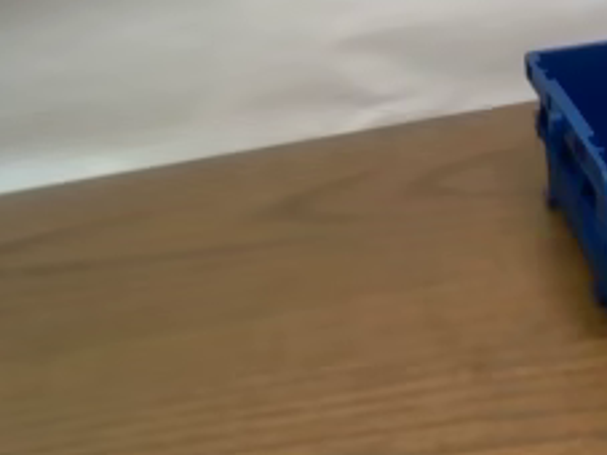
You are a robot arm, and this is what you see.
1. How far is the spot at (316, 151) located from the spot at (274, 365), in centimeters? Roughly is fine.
Just about 23 centimeters.
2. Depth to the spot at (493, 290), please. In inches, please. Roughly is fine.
Approximately 17 inches.
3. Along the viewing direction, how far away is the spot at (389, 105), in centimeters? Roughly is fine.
It's 62 centimeters away.
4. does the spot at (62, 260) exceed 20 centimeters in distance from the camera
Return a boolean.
True
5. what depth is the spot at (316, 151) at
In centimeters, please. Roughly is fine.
Looks like 61 centimeters.
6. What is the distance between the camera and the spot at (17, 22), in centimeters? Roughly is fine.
Approximately 60 centimeters.
